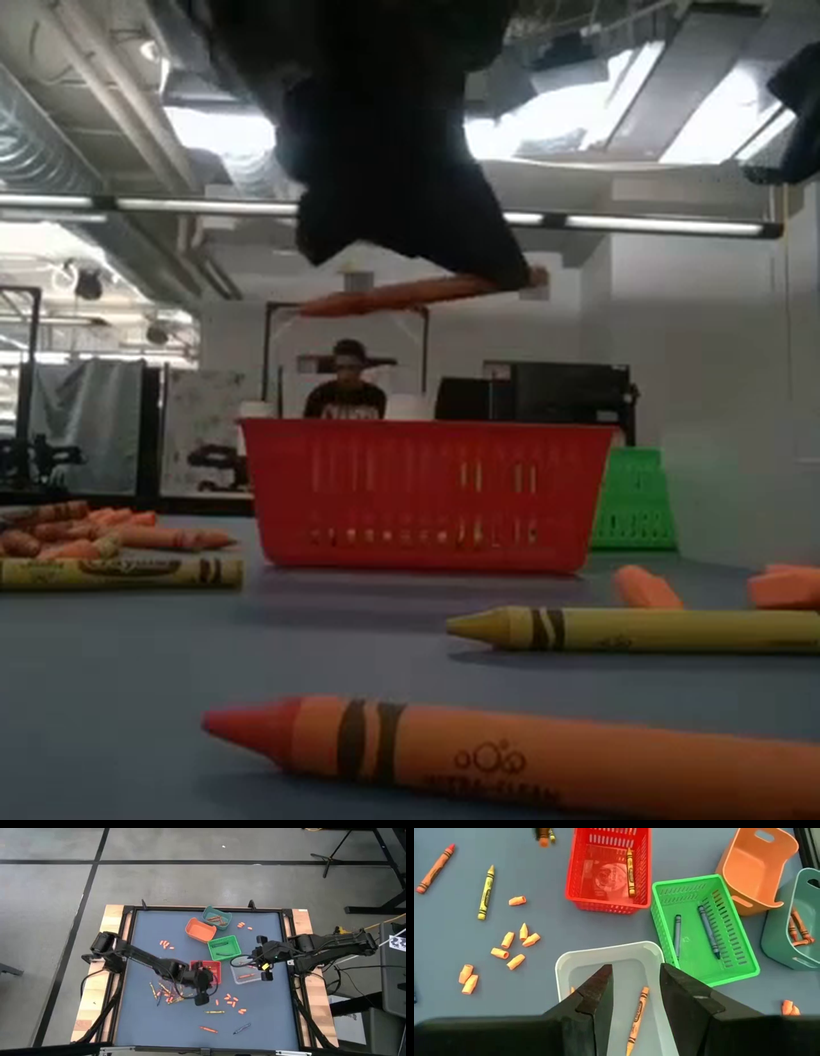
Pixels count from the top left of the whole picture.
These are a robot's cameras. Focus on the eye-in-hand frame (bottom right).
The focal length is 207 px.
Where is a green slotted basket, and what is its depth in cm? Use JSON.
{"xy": [737, 964], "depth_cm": 29.1}
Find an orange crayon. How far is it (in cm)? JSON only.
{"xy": [638, 1013], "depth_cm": 28.0}
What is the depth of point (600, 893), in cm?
33.0
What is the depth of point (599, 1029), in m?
0.067
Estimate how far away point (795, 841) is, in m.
0.335
